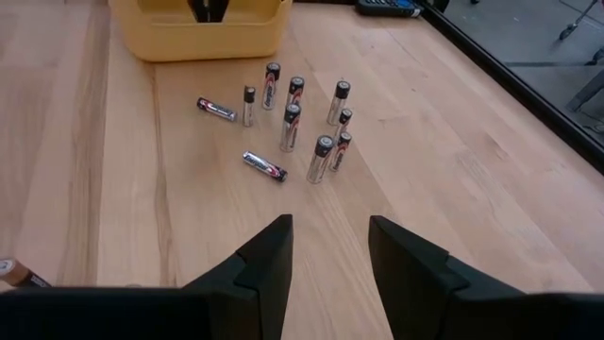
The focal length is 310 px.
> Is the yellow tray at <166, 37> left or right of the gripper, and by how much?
Left by 6 in.
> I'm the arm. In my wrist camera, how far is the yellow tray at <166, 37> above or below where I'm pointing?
Up by 3 in.
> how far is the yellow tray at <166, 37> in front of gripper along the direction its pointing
10 in.
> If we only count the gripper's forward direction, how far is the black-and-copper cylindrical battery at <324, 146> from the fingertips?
6 in.
